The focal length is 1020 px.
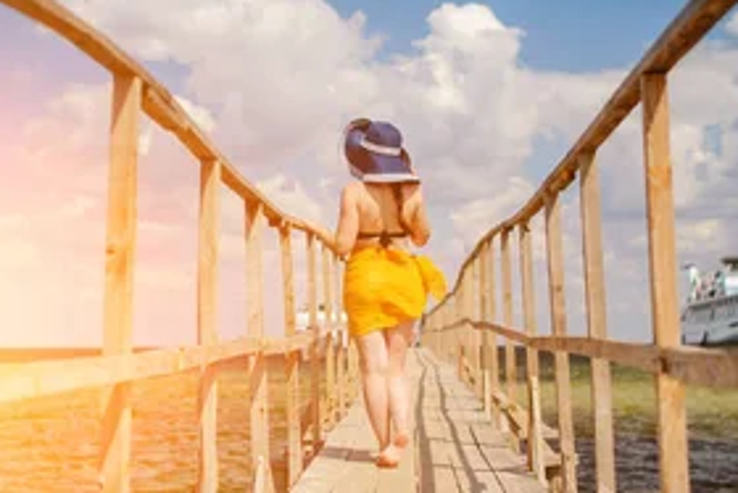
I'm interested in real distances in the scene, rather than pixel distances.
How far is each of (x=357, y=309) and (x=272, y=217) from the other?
77 cm

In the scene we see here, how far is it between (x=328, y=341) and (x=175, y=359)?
6.37m

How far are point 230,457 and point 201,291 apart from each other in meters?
12.2

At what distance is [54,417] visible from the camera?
28.5 metres

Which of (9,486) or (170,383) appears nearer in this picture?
(9,486)

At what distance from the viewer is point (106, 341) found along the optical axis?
2773 mm

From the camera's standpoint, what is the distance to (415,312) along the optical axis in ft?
18.9

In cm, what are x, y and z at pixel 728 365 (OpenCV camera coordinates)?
(77, 25, 225)

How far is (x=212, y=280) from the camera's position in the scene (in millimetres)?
3927

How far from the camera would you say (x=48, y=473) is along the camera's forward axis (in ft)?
49.1

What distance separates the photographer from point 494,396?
33.0 ft

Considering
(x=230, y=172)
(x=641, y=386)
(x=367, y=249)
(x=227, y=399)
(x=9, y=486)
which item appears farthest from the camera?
(x=641, y=386)

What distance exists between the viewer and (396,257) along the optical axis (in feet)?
19.0

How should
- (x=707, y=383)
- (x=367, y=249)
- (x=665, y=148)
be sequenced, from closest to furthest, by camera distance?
(x=707, y=383)
(x=665, y=148)
(x=367, y=249)

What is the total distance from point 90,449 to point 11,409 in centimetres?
1442

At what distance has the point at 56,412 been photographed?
102 feet

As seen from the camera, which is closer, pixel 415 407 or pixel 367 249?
pixel 367 249

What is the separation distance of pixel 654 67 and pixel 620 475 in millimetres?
11986

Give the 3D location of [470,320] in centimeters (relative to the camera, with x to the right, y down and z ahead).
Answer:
(124, 91, 1281)

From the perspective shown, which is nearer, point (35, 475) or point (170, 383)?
point (35, 475)

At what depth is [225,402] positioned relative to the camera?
32.2 meters

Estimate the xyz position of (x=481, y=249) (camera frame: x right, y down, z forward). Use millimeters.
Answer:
(1119, 25, 10440)

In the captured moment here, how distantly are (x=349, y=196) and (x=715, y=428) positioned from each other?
17.7m
